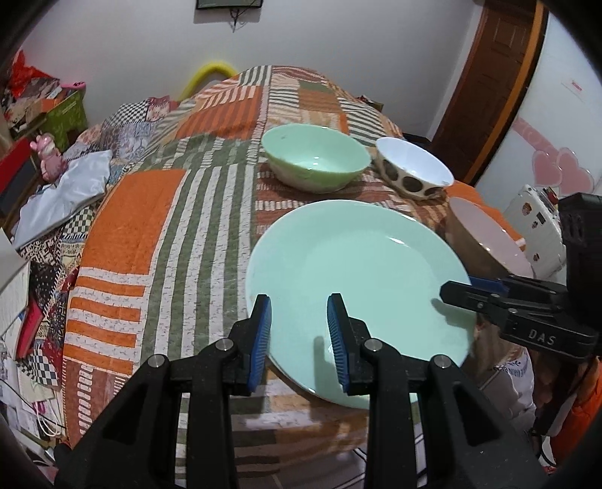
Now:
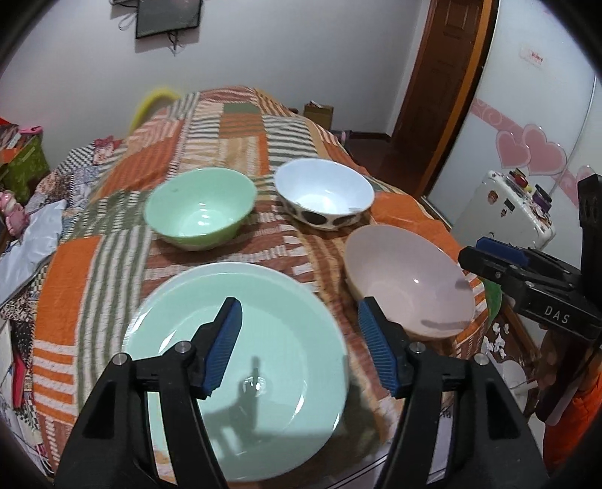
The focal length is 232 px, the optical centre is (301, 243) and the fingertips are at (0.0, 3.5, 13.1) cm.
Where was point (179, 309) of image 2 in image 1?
[319, 234]
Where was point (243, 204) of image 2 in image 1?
[354, 160]
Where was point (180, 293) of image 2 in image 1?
[315, 220]
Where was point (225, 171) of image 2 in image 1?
[332, 131]
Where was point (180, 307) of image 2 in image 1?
[319, 232]
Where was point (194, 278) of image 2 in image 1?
[332, 208]
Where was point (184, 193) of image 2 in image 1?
[291, 142]
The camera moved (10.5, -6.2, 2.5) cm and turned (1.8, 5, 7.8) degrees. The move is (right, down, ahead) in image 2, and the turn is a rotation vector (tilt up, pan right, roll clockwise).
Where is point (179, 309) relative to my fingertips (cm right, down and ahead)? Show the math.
Same point in image 1: (319, 234)
Lens distortion: too large to triangulate
Depth by eye ≈ 18.8 cm
Right of the camera ≈ -11.4 cm
Down from the camera ≈ 6.2 cm
Offset = (right, down, depth) - fingertips = (-11.4, 6.2, 18.8) - (0.0, 3.5, 13.1) = (-11.4, 2.7, 5.7) cm
Between the fingers? no
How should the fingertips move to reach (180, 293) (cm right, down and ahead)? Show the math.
Same point in image 1: (315, 220)
Lens distortion: too large to triangulate
Depth by eye ≈ 19.4 cm
Right of the camera ≈ -11.5 cm
Down from the camera ≈ 4.8 cm
Offset = (right, down, depth) - fingertips = (-11.5, 4.8, 19.4) - (0.0, 3.5, 13.1) = (-11.5, 1.3, 6.3) cm
Between the fingers? no
